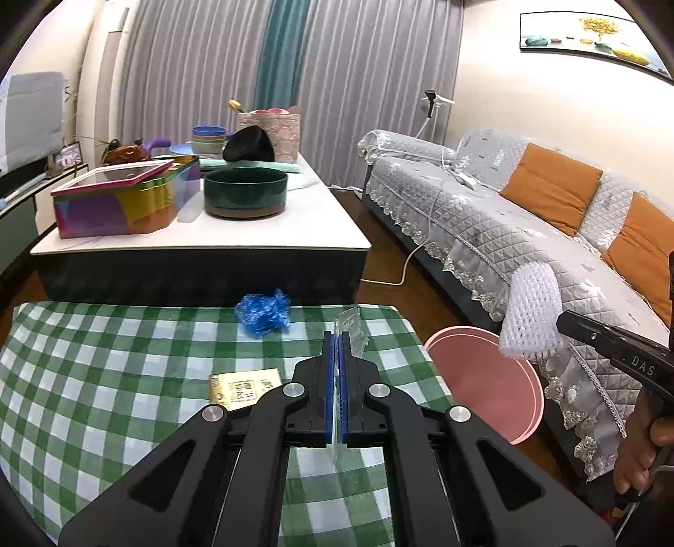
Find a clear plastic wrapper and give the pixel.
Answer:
(351, 330)

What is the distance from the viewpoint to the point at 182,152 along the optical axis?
25.13 inches

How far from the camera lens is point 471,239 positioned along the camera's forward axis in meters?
0.79

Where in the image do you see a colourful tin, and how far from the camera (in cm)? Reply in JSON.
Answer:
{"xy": [126, 202], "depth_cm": 25.6}

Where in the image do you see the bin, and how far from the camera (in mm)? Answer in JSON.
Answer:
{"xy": [484, 378], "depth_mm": 443}

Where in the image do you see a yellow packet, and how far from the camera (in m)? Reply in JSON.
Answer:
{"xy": [244, 389], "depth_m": 0.219}

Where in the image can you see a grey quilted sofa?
(526, 219)

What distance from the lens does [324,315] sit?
36.4 cm

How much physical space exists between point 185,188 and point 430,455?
0.48 m

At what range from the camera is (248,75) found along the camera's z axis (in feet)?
4.88

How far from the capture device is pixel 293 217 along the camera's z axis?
40.4 cm

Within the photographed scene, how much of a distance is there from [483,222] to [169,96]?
2.30m

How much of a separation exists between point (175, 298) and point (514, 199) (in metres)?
1.43

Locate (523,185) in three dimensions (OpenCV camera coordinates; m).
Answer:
(0.954, -0.456, 1.017)

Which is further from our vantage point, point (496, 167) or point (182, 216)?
point (496, 167)

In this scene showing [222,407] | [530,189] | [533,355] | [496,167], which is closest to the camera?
[222,407]

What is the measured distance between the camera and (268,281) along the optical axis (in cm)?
33.8

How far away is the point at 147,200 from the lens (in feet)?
0.89

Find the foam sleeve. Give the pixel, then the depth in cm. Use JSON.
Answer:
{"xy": [530, 311], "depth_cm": 17.1}

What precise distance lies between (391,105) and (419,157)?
71.7cm

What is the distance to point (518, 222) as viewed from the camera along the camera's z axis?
0.71 metres

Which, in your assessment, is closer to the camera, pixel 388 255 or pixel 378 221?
pixel 388 255

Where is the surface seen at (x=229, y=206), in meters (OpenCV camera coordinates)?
(-0.158, -0.100, 0.349)
